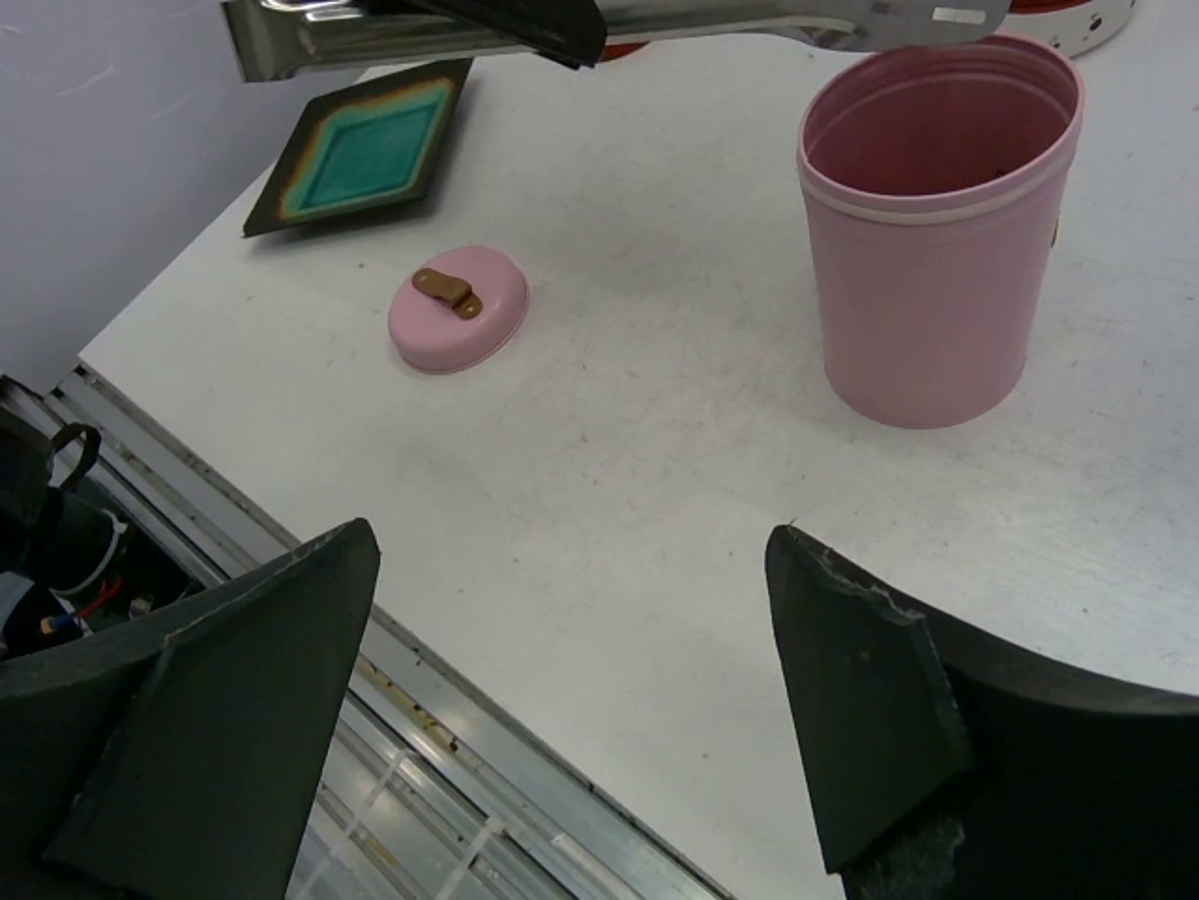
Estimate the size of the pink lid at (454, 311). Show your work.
Physical span: about 10.4 cm
Opposite edges: (407, 360), (507, 259)
Apparent span = sqrt((507 - 407)^2 + (360 - 259)^2) = 142 px
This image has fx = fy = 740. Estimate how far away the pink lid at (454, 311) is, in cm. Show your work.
Distance from the camera = focal length * physical span / apparent span = 740 * 10.4 / 142 = 54.2 cm
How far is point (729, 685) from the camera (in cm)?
35.8
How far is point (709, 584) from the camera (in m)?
0.387
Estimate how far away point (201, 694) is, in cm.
8.6
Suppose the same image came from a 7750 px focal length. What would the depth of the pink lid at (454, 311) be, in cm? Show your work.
Distance from the camera = focal length * physical span / apparent span = 7750 * 10.4 / 142 = 567.6 cm
